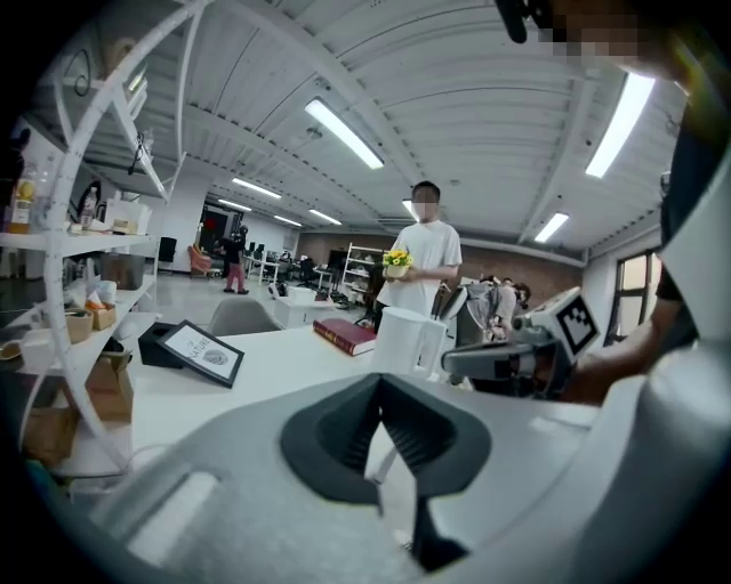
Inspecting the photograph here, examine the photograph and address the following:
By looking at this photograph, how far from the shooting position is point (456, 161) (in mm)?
1939

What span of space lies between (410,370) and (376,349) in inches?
4.66

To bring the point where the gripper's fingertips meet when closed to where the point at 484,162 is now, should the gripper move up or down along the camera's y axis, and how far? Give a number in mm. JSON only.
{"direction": "up", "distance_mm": 1745}

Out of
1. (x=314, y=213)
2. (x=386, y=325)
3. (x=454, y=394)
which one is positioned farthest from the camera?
(x=314, y=213)

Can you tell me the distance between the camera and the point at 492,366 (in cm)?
15.7

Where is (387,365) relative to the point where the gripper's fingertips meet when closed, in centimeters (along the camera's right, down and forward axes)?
(3.3, 16.7, 35.8)

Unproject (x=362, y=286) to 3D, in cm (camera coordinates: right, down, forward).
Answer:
(-30.0, -5.6, 473.4)

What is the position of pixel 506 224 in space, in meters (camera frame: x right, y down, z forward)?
(2.969, -1.452, 3.164)

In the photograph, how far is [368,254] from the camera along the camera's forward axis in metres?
4.87

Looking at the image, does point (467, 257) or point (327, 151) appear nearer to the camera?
point (327, 151)

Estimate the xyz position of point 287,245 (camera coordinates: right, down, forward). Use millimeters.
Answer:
(-2736, -1371, 5052)

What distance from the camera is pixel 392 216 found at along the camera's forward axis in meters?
4.79

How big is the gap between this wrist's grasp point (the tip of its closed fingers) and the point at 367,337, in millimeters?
634

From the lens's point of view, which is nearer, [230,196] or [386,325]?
[386,325]

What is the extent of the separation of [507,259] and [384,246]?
3322mm

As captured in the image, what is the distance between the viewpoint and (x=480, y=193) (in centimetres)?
249.0

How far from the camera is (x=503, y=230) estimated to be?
354.6 cm

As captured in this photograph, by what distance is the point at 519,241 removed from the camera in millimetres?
3336

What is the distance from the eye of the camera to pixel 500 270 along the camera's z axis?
3801mm

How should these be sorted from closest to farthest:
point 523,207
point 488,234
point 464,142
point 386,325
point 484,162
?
point 386,325 < point 464,142 < point 484,162 < point 523,207 < point 488,234

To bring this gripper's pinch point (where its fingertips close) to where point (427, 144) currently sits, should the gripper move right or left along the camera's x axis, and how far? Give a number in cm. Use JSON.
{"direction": "right", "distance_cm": 68.9}

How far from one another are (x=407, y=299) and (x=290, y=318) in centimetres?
171.2

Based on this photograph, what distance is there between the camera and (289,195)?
4426mm

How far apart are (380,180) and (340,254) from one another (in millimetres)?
2485

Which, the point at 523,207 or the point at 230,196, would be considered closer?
the point at 523,207

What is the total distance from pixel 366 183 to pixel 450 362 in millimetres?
3791

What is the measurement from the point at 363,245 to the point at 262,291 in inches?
119.34
